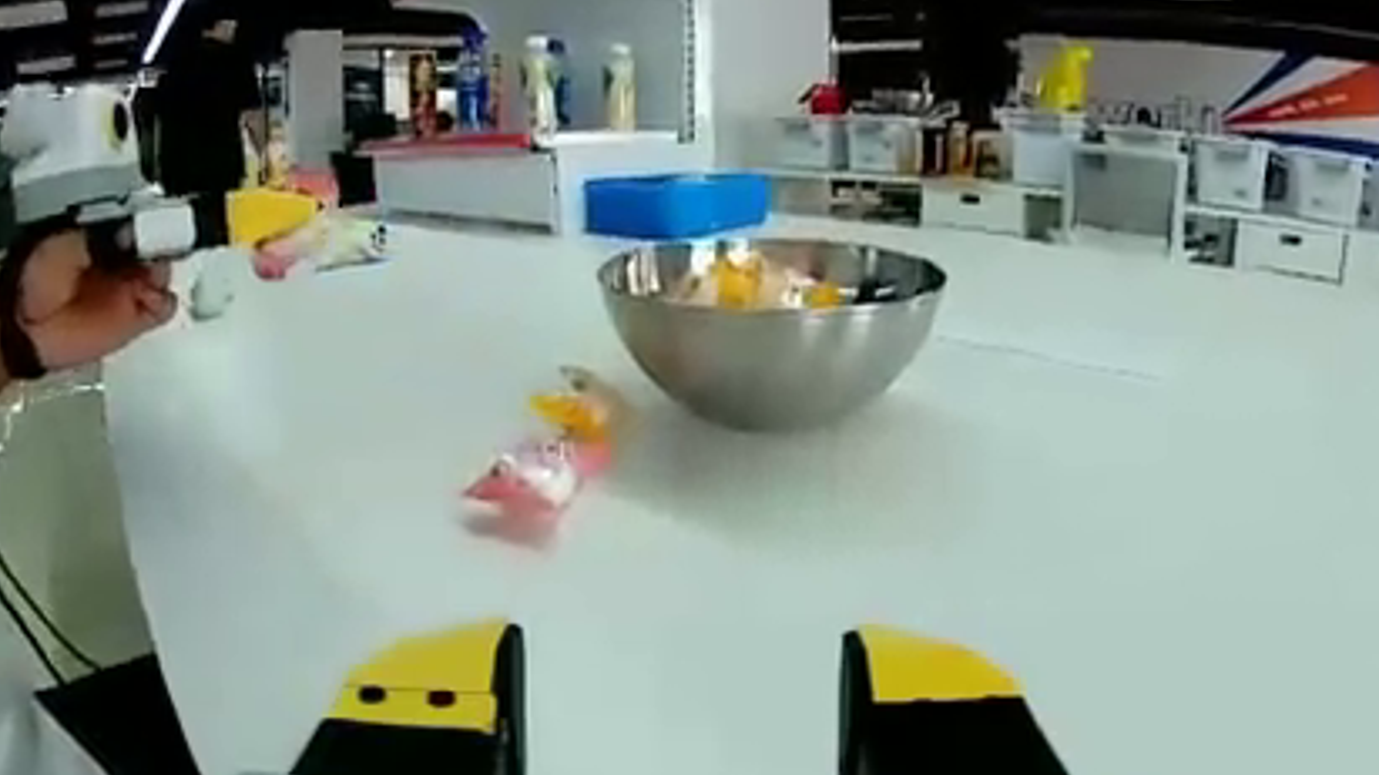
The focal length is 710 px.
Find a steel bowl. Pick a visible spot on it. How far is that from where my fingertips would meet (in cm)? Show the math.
Where the fingertips would meet: at (755, 580), depth ≈ 12.8 cm
Steel bowl: at (770, 330), depth ≈ 31.7 cm
Ahead = object depth − fingertip depth = 31.7 − 12.8 = 18.9 cm
Right of the fingertips ≈ 2.2 cm
Down from the fingertips ≈ -3.8 cm
Straight-line distance = √(ahead² + right² + down²) = √(18.9² + 2.2² + (-3.8)²) = 19.4 cm
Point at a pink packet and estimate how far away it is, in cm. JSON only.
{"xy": [518, 478], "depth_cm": 30.3}
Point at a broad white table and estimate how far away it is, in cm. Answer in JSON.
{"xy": [1202, 491], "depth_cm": 28.9}
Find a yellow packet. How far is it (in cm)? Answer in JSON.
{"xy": [572, 397], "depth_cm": 38.1}
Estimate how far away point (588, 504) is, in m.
0.319
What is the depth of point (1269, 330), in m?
0.558
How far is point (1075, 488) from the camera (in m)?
0.312
